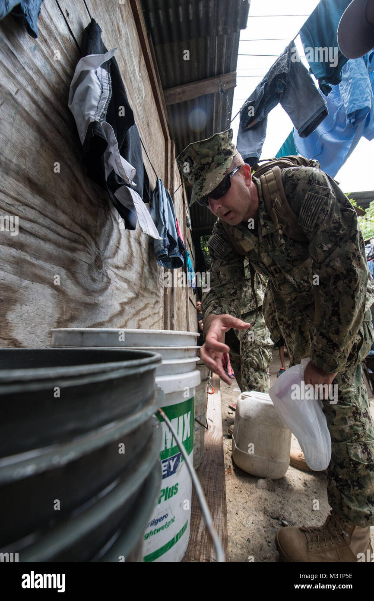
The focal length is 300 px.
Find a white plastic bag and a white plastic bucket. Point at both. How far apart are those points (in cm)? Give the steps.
White plastic bag: pixel (302, 417), depth ≈ 79.0 cm
White plastic bucket: pixel (179, 414), depth ≈ 51.4 cm
Gap across the image ≈ 33.9 cm
Depth gap = 79.0 - 51.4 = 27.6 cm
Distance = √(gap across the image² + depth gap²) = √(33.9² + 27.6²) = 43.7 cm
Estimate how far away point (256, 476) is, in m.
1.170
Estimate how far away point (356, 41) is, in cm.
96.9
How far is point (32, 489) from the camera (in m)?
0.254
